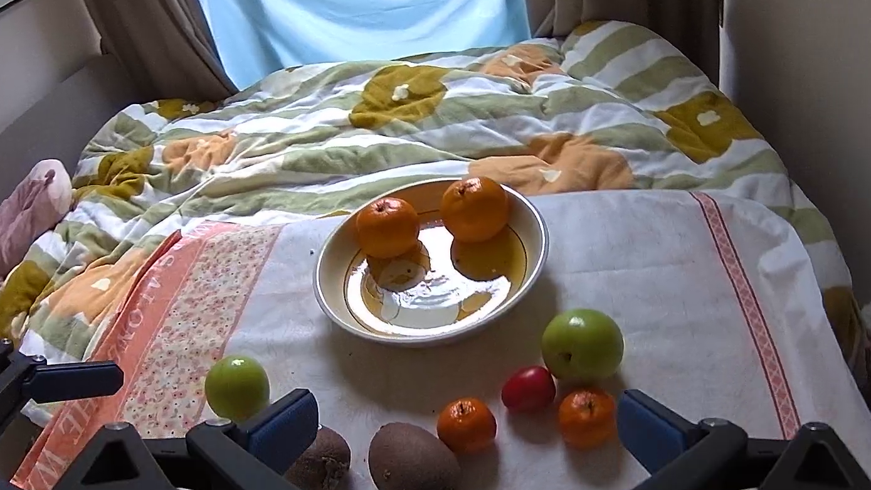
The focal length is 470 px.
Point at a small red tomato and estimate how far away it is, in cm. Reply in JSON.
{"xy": [531, 388], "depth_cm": 29.5}
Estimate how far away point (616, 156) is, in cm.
76.9
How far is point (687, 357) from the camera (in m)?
0.311
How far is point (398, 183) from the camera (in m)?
0.825
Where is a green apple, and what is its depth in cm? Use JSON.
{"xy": [583, 342], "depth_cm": 28.6}
